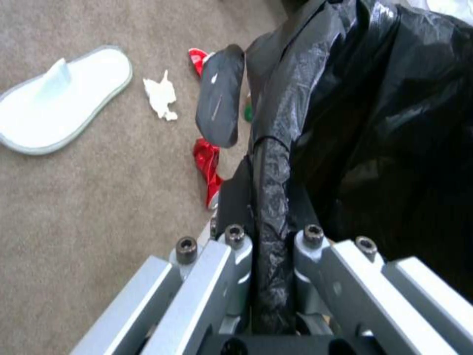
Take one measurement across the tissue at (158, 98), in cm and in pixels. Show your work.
Physical size ≈ 6.8 cm
Edges: (149, 102), (175, 93)
Apparent size = sqrt((175 - 149)^2 + (102 - 93)^2) = 28 px
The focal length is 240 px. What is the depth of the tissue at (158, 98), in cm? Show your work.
Depth = focal length * physical size / apparent size = 240 * 6.8 / 28 = 58.3 cm
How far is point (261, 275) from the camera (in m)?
0.091
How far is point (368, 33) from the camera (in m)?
0.139
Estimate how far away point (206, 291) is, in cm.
6.9
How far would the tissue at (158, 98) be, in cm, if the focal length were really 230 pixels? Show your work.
Depth = focal length * physical size / apparent size = 230 * 6.8 / 28 = 55.9 cm
